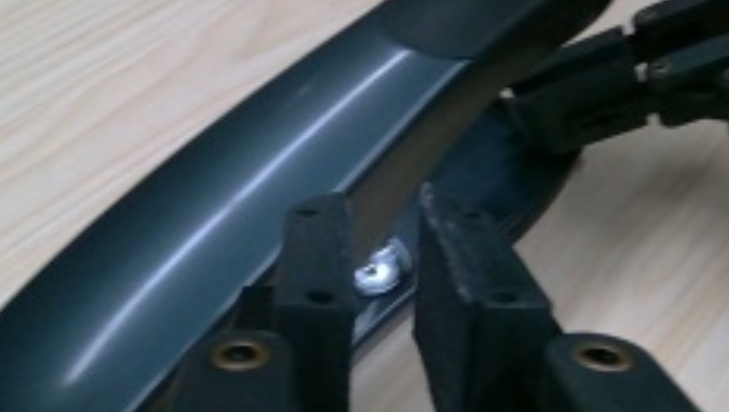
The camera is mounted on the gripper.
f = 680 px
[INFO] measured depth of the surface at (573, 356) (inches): 3.0
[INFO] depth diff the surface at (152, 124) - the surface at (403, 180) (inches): 4.2
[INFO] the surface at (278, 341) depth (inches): 3.0
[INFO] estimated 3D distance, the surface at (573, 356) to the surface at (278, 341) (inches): 1.3
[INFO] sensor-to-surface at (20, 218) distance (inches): 8.7
